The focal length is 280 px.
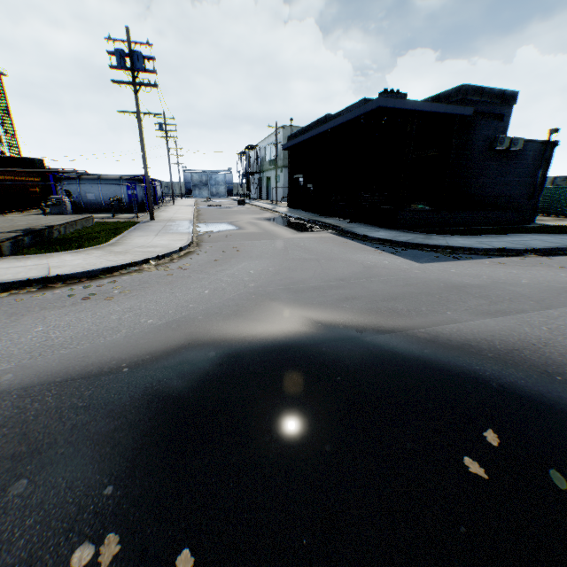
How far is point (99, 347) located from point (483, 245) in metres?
12.4

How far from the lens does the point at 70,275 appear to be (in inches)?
270

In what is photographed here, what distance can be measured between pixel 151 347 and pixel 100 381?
0.79m

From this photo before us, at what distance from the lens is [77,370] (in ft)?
11.6

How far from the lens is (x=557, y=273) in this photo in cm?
795

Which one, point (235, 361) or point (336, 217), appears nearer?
point (235, 361)

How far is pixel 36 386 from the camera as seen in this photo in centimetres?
325

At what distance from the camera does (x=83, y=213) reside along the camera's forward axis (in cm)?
2262

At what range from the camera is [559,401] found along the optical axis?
3.09 metres

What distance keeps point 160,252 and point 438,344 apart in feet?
27.0

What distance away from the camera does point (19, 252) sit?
8.79 metres

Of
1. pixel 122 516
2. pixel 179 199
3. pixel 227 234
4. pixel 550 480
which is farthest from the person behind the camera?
pixel 179 199

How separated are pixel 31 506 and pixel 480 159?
21.2 m

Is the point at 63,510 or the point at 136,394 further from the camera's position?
the point at 136,394

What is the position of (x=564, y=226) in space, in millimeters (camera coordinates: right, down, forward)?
(17007, -3455, 17141)

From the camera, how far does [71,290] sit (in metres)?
6.26

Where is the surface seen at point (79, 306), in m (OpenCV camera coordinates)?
(-3.90, 0.45, 5.41)

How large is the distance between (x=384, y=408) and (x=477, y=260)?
339 inches

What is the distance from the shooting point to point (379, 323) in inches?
191

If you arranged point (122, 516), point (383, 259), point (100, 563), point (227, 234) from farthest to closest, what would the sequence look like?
1. point (227, 234)
2. point (383, 259)
3. point (122, 516)
4. point (100, 563)

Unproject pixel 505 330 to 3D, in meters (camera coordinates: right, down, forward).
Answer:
(3.64, 0.78, 4.65)

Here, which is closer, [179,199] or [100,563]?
[100,563]

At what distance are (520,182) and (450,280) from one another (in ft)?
52.3
